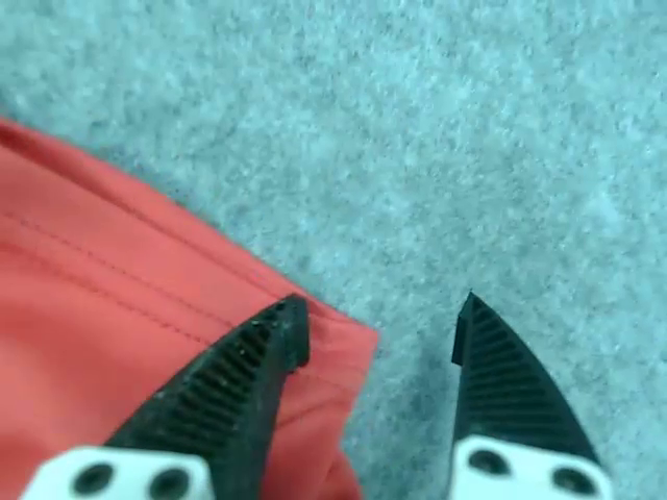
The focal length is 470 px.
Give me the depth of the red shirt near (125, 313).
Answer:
108 millimeters
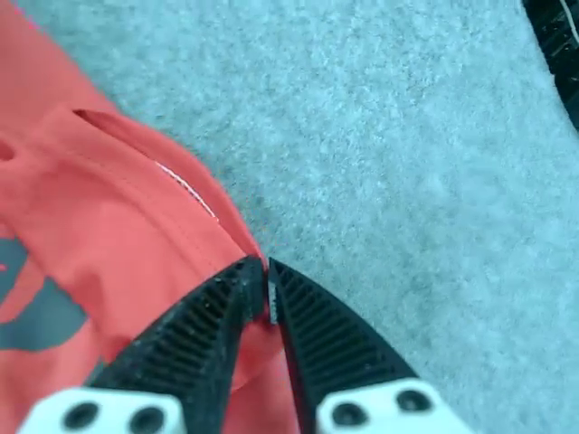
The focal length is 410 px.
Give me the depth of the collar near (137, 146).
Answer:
152 millimeters
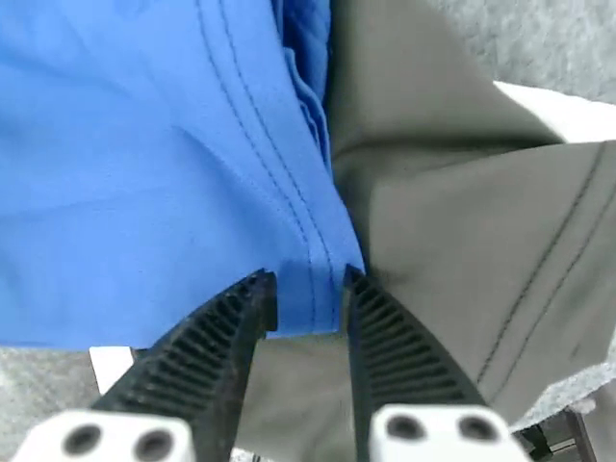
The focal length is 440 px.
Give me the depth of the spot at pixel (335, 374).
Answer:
161 millimeters
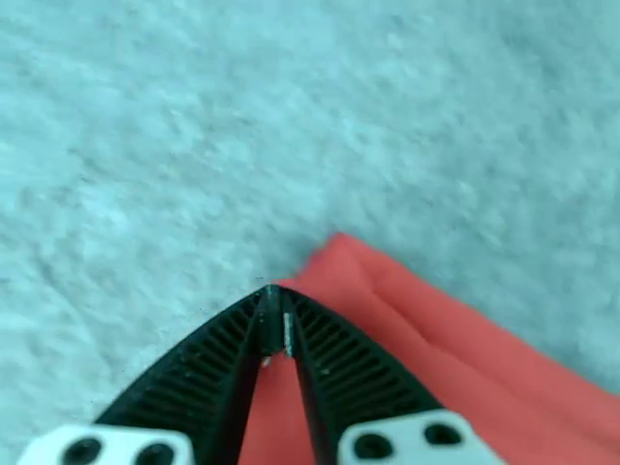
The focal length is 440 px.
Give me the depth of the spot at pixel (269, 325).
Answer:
117 millimeters
